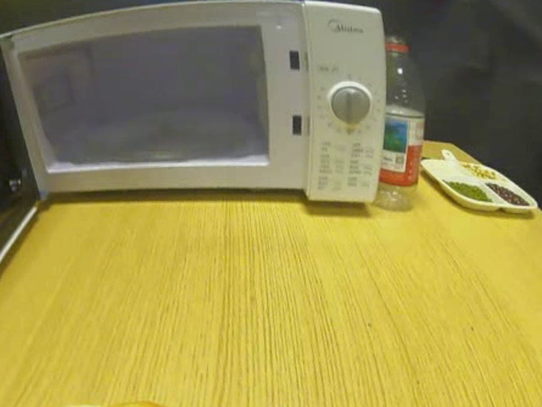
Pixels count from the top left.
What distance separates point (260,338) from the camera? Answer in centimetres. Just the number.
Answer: 25.2
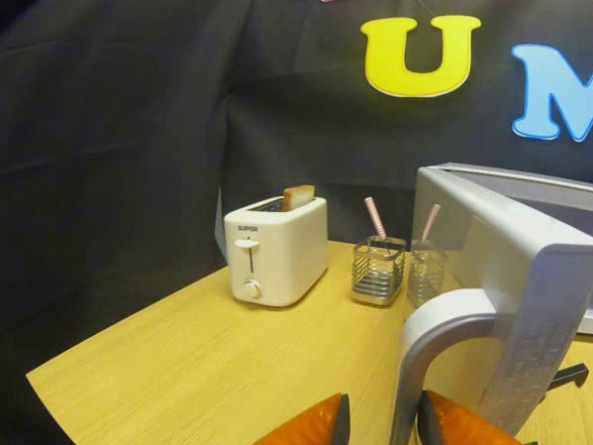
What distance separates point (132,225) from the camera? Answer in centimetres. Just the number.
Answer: 77.4
